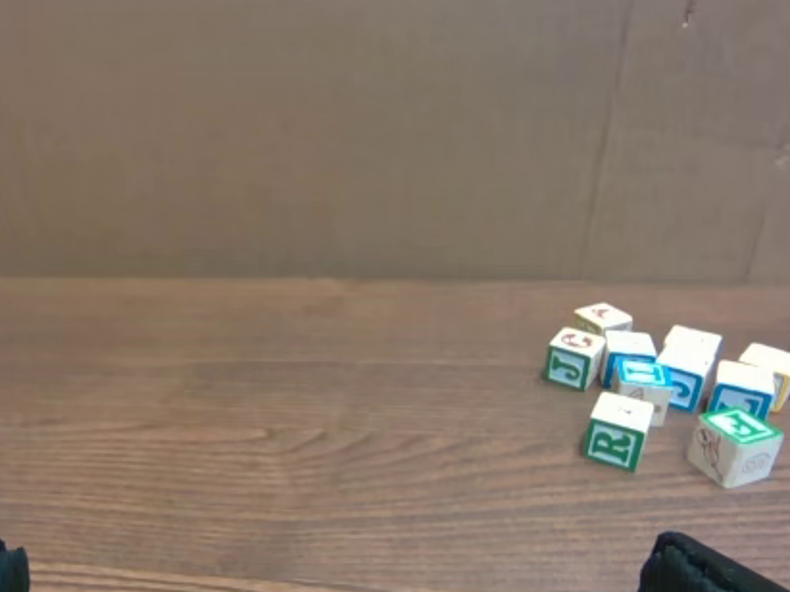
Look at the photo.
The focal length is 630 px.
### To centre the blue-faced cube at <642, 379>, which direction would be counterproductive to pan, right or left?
left

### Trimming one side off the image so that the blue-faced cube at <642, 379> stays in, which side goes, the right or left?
left

